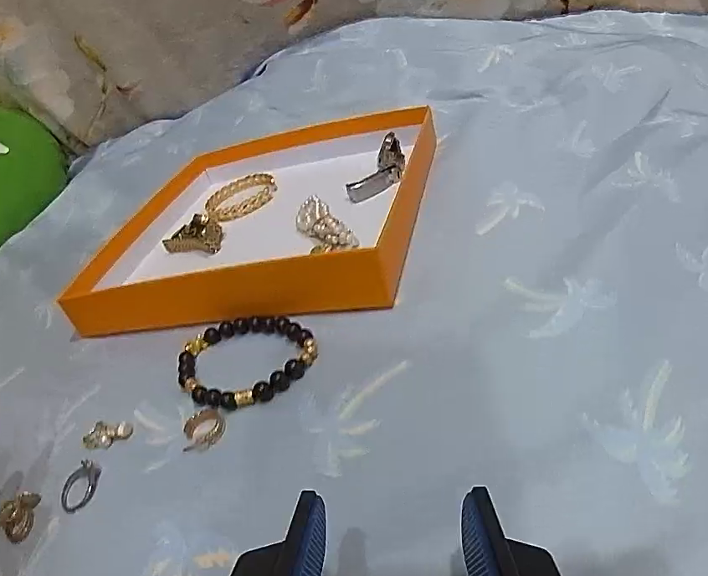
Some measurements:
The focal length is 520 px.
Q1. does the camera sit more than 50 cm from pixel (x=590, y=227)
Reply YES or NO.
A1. NO

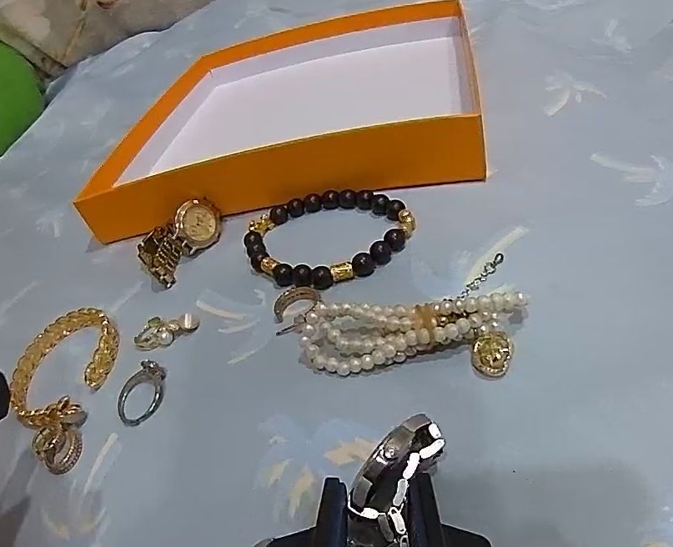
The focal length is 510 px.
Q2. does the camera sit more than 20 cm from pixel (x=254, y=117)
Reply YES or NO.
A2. YES

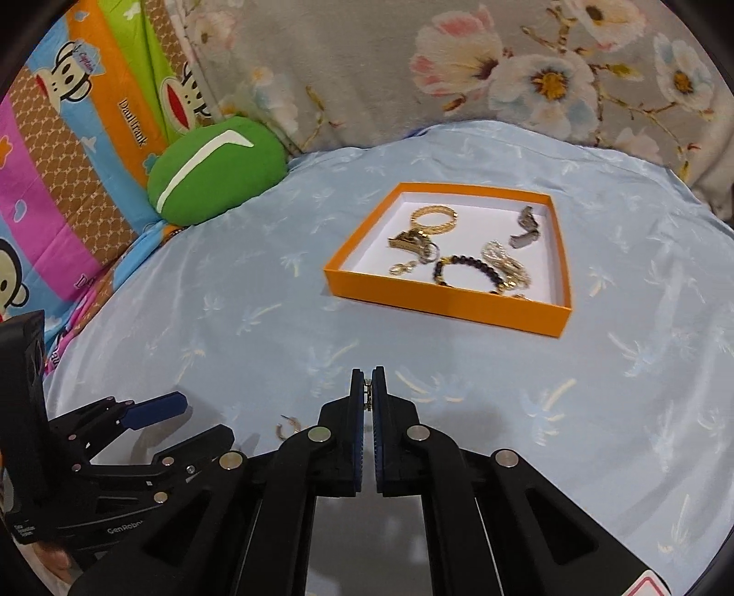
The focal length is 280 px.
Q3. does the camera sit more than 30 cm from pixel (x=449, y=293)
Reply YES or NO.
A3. NO

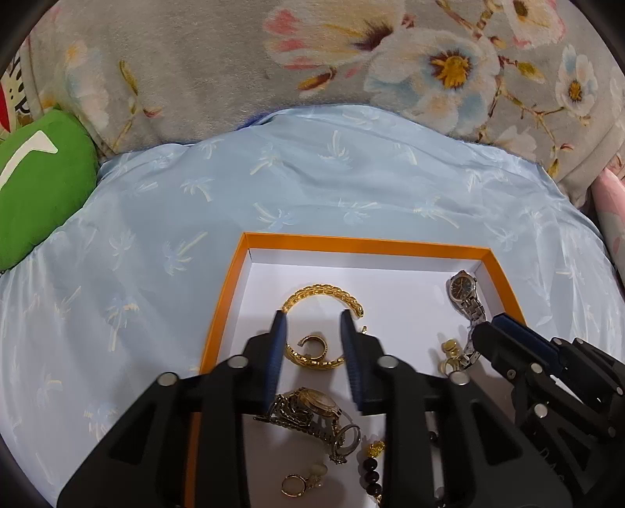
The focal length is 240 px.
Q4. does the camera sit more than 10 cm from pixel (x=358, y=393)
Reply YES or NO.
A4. NO

